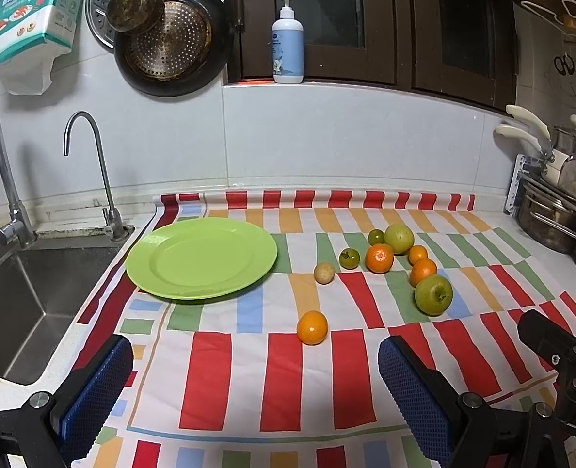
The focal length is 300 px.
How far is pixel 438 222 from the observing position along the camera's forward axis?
0.572 meters

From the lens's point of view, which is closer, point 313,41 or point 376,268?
point 376,268

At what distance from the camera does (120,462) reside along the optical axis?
0.158 m

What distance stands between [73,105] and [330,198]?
0.584m

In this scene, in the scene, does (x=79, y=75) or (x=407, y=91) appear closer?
(x=79, y=75)

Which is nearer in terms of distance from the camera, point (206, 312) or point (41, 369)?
point (206, 312)

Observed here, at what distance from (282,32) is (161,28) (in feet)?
0.721

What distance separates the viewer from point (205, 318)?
318 mm

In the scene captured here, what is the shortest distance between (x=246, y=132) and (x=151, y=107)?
19.7 centimetres

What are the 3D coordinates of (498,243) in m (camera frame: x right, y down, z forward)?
(0.428, 0.011, 0.492)

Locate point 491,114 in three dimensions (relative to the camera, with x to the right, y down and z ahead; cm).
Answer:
(50.0, -29.3, 55.5)

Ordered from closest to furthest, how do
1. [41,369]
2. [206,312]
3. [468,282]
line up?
[206,312] → [468,282] → [41,369]

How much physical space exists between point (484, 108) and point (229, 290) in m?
0.759

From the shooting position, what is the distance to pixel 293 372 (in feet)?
0.860

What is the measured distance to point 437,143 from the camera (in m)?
0.584

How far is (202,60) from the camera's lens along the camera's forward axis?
43.8 centimetres

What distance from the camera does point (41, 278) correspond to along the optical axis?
20.05 inches

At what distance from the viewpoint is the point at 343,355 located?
0.281 metres

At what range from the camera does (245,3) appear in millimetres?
476

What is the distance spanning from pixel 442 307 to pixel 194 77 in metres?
0.527

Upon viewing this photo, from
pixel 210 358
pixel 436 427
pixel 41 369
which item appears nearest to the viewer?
pixel 436 427

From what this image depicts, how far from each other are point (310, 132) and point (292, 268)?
289 mm

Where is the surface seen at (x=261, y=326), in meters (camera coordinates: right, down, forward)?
(-0.029, 0.101, 0.315)
